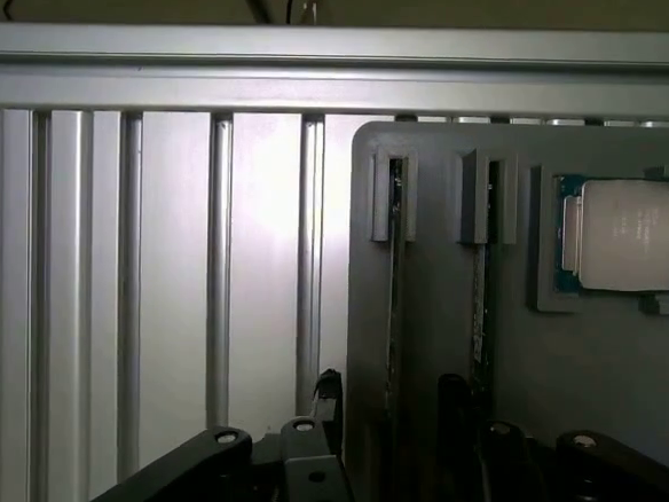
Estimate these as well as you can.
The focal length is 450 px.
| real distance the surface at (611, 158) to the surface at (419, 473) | 0.150 meters |
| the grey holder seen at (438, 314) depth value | 0.183 meters |
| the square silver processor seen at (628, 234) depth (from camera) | 0.167 meters |
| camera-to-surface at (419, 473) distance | 0.184 meters |
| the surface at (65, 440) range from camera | 0.199 meters |
